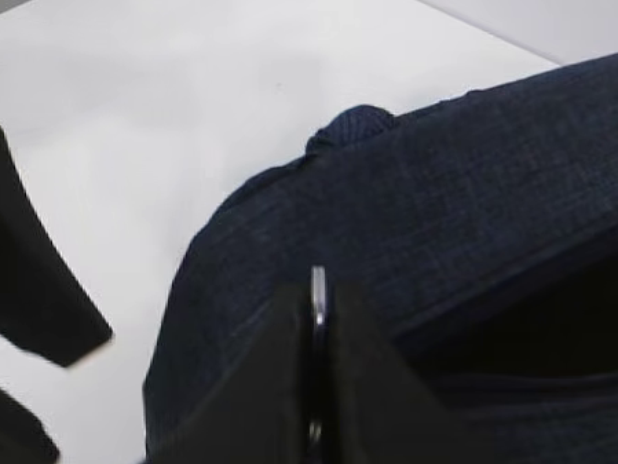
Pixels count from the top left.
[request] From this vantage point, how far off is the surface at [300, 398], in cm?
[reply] 8.6 centimetres
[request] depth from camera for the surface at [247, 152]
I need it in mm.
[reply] 484 millimetres
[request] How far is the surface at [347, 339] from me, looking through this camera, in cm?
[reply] 9.7 centimetres
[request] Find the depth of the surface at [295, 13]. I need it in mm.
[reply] 602 millimetres
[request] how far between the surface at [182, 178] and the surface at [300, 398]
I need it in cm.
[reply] 40.0 centimetres
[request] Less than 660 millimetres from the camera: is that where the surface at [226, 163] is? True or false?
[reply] true
